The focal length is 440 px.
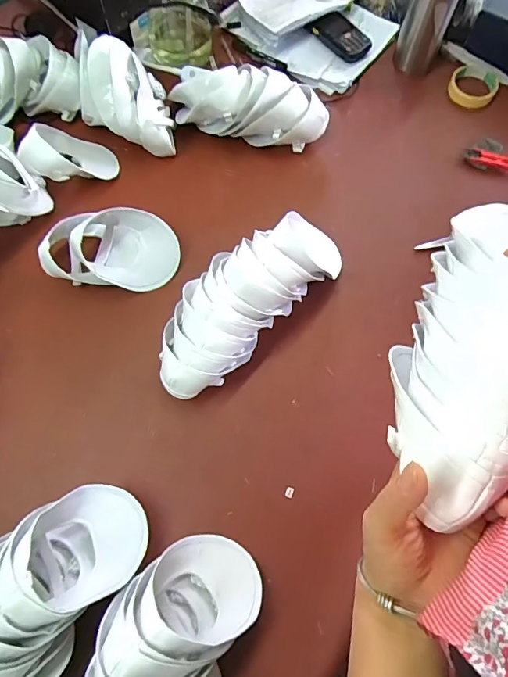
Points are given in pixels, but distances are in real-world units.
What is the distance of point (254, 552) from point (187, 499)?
10.9cm

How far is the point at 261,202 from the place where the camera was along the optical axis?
766 millimetres

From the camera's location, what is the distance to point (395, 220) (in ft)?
2.50

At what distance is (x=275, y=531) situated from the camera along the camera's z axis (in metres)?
0.58

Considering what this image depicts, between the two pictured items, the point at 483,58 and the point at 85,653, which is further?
the point at 483,58

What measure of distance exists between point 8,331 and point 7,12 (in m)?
0.68

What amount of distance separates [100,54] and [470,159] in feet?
2.11

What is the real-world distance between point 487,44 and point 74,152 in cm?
76.7

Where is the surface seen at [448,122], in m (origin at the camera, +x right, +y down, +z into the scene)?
(0.365, -0.405, 0.834)

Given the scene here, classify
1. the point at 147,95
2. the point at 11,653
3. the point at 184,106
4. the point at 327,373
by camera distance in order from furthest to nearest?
the point at 184,106
the point at 147,95
the point at 327,373
the point at 11,653

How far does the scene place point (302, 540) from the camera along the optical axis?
0.58m

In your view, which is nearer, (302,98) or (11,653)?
(11,653)

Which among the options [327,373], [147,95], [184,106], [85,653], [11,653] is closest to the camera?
[11,653]

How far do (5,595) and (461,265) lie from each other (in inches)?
20.66

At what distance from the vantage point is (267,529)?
58.2 centimetres

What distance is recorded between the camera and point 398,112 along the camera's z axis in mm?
841

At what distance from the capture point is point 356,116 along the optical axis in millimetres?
832

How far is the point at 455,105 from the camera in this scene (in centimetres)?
84.4

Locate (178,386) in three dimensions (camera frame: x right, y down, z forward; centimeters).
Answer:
(-10.1, 6.4, 59.6)

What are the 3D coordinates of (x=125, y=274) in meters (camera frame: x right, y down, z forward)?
(-0.198, -0.098, 0.685)

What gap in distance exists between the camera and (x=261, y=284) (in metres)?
0.59

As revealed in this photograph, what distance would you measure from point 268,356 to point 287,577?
0.948ft

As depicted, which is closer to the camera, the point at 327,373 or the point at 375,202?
the point at 327,373
